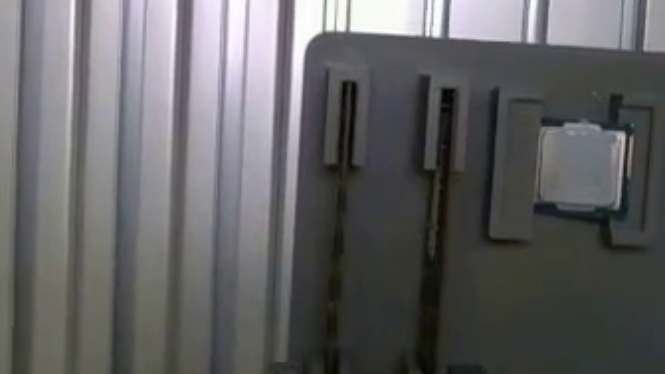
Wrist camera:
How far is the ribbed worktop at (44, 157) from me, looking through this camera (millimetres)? Approximately 308 mm.
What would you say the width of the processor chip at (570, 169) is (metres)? Approximately 0.032 m.
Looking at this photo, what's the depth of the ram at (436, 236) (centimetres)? Approximately 30.3 cm.
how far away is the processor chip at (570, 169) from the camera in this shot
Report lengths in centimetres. Approximately 29.7 cm.
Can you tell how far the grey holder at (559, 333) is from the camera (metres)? Approximately 0.308 m.
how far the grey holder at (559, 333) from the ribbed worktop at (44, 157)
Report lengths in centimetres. Approximately 21.5 cm.
